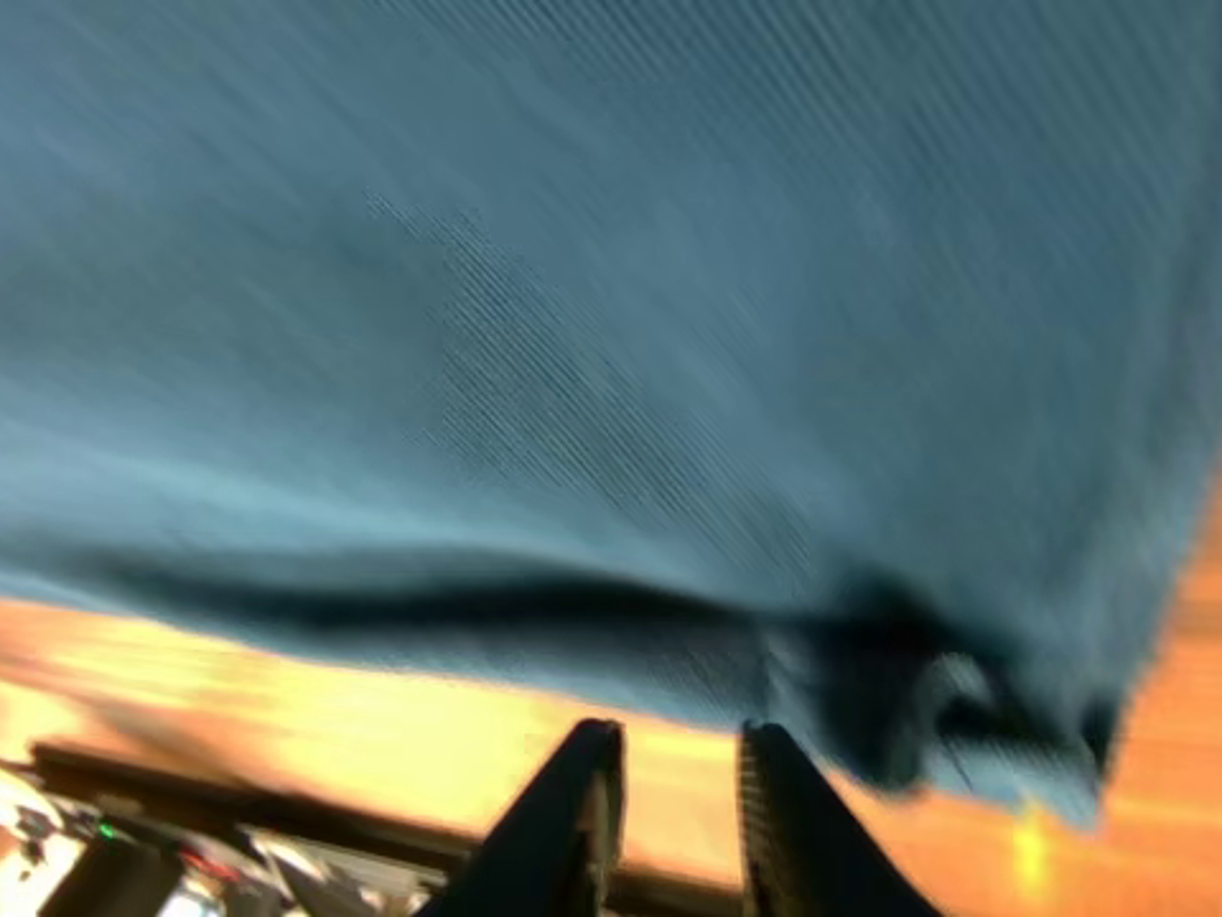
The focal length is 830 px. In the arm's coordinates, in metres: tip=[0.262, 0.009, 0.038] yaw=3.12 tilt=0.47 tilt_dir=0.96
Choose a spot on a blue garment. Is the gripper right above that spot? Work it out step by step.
Blue garment: pixel (632, 355)
Going straight down, the gripper lands at: (752, 512)
Error right in the picture ~ -0.019 m
Error up in the picture ~ 0.024 m
Picture right, in the arm's axes = (cos(yaw), sin(yaw)) = (cos(3.12), sin(3.12)) = (-1.000, 0.022)
Picture up, in the arm's axes = (-sin(yaw), cos(yaw)) = (-0.022, -1.000)
Move = error right * picture right + error up * picture up = -0.019 * (-1.000, 0.022) + 0.024 * (-0.022, -1.000) = (0.018, -0.024) m
Target = tip + move = (0.262, 0.009) + (0.018, -0.024) = (0.280, -0.015) m
Distance to move = sqrt(0.018**2 + (-0.024)**2) = 0.030 m
Lined up (within 0.02 m)? 0.030 >= 0.02, so no
